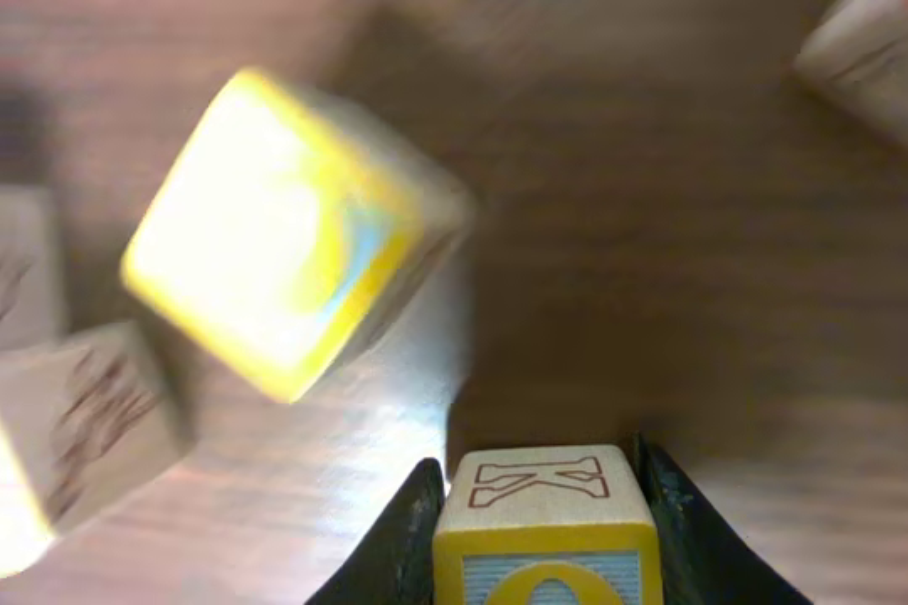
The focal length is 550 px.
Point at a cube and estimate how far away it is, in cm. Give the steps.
Position in the image: (543, 535)
Edges: (438, 525), (653, 525)
Apparent size = 653 - 438 = 215 px
Actual size ≈ 2.8 cm
Depth = focal length × actual size / apparent size = 550 × 2.8 / 215 = 7.2 cm
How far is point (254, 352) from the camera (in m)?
0.07
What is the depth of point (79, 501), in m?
0.09
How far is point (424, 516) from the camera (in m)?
0.07
